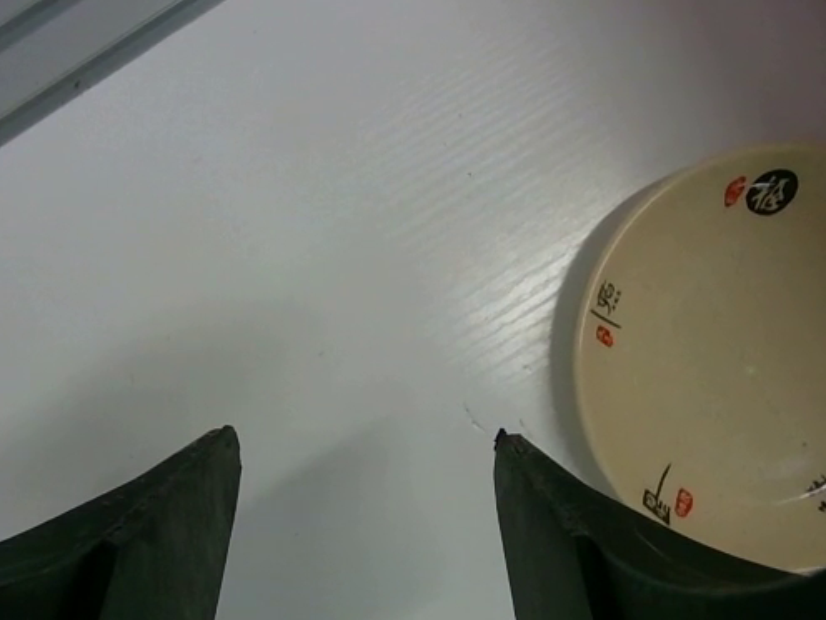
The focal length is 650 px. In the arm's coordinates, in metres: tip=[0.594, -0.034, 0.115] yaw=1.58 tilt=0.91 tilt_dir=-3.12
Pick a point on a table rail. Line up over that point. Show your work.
Table rail: pixel (7, 84)
Where the gripper would land: (383, 426)
Gap right in the picture ~ -0.140 m
Gap up in the picture ~ 0.130 m
Picture right, in the arm's axes = (cos(yaw), sin(yaw)) = (cos(1.58), sin(1.58)) = (-0.009, 1.000)
Picture up, in the arm's axes = (-sin(yaw), cos(yaw)) = (-1.000, -0.009)
Move = gap right * picture right + gap up * picture up = -0.140 * (-0.009, 1.000) + 0.130 * (-1.000, -0.009) = (-0.129, -0.141) m
Goal = tip + move = (0.594, -0.034) + (-0.129, -0.141) = (0.465, -0.175) m
Distance to move = sqrt((-0.129)**2 + (-0.141)**2) = 0.191 m
Already lined up (within 0.02 m)? 0.191 >= 0.02, so no
